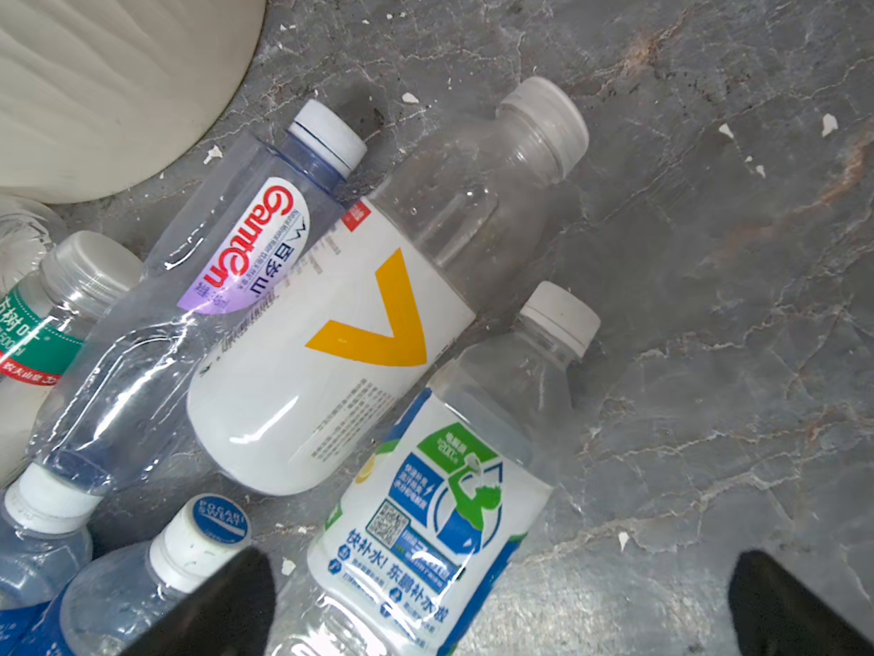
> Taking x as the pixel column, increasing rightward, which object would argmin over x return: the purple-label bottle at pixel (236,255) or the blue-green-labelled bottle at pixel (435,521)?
the purple-label bottle
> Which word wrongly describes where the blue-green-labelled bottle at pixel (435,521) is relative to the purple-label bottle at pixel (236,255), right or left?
left
